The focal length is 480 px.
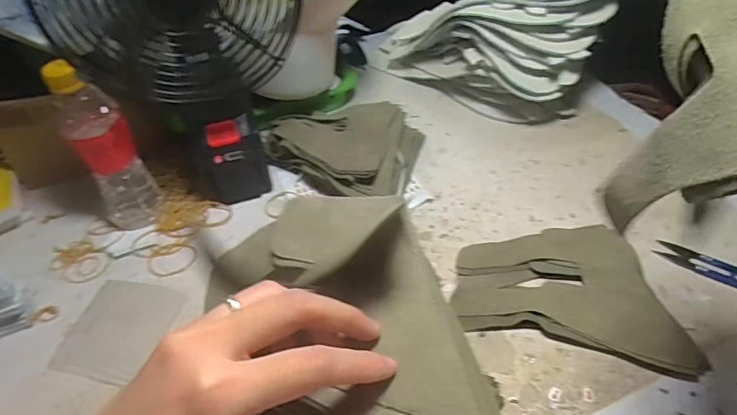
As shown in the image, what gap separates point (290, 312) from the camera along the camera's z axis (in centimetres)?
19.4

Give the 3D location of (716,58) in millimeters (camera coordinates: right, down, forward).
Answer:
(144, -61, 200)

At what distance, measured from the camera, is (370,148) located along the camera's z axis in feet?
1.745

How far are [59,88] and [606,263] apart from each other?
518 mm

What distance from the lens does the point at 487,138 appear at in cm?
60.4

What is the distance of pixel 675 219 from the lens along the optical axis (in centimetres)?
48.9

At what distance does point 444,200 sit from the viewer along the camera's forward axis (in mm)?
535

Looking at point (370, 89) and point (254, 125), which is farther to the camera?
point (370, 89)

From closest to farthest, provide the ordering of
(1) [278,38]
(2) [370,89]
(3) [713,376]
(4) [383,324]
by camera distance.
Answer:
(4) [383,324], (3) [713,376], (1) [278,38], (2) [370,89]

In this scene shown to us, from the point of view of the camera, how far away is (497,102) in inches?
24.42

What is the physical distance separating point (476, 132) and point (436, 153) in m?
0.065

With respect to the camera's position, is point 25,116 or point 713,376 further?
point 25,116

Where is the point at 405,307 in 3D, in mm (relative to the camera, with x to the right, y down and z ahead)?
(18, 50, 241)

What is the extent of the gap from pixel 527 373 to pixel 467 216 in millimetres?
179

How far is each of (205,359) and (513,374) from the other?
29.1 cm

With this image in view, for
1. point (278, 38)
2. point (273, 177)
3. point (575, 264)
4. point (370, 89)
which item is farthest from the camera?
point (370, 89)

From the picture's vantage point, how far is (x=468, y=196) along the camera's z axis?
539 millimetres

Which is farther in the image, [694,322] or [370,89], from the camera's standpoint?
[370,89]

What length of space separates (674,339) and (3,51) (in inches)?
32.93

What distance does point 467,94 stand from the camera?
646 millimetres

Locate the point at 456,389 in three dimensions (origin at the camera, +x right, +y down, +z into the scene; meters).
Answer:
(0.038, 0.079, 0.210)

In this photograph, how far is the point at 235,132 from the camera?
1.642ft

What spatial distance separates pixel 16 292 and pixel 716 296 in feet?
2.053
